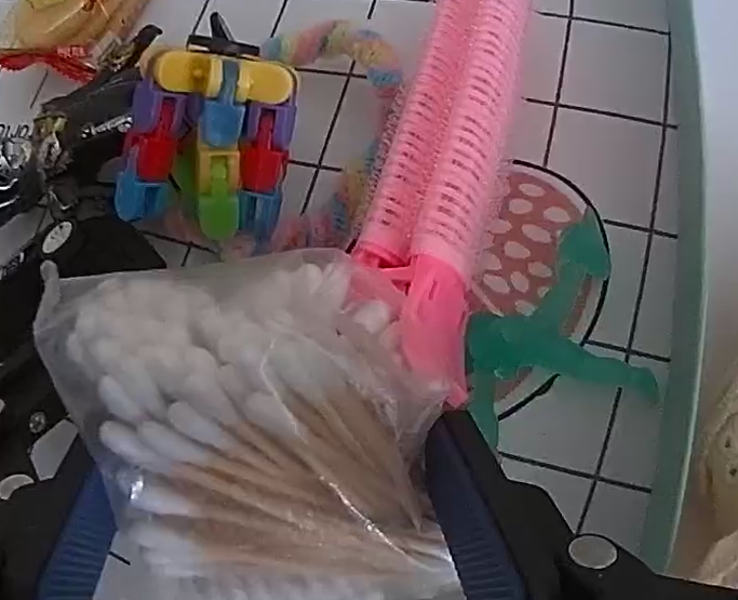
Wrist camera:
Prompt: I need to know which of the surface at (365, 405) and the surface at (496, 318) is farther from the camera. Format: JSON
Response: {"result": "surface at (496, 318)"}

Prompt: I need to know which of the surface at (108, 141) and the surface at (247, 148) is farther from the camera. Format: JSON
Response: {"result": "surface at (108, 141)"}

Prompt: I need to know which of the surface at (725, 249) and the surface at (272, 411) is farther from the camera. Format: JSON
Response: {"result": "surface at (725, 249)"}

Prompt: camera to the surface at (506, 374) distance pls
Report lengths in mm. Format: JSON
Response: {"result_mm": 148}

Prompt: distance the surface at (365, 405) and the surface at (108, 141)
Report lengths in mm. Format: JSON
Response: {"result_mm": 107}

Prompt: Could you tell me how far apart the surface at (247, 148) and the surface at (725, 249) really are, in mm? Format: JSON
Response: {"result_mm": 113}

